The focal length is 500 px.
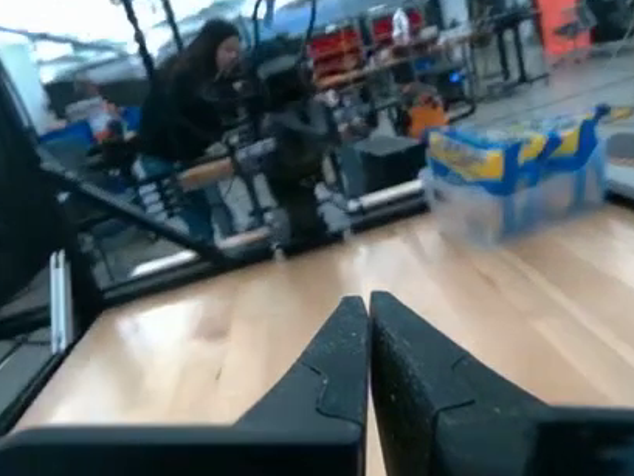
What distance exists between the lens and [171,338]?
60.4 cm

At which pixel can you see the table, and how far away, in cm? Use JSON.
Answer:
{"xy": [174, 354], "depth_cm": 56.7}

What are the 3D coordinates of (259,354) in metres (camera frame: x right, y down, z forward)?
(-0.058, 0.117, 0.510)

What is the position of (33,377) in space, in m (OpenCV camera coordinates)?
(-0.345, 0.169, 0.609)

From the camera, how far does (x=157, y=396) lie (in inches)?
19.26

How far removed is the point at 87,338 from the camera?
682 mm

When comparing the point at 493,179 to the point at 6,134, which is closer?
the point at 493,179

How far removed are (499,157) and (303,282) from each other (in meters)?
0.28

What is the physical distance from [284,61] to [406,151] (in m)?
1.75

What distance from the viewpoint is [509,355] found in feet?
1.29

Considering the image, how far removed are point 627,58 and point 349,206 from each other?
16.676ft

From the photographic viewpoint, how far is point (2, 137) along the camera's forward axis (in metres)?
0.68

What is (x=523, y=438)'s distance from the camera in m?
0.04

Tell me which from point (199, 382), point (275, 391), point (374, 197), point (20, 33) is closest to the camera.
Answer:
point (275, 391)

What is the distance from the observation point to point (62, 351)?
661 mm

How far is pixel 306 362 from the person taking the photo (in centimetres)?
7.4

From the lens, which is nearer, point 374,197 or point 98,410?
point 98,410

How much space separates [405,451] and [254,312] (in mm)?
543
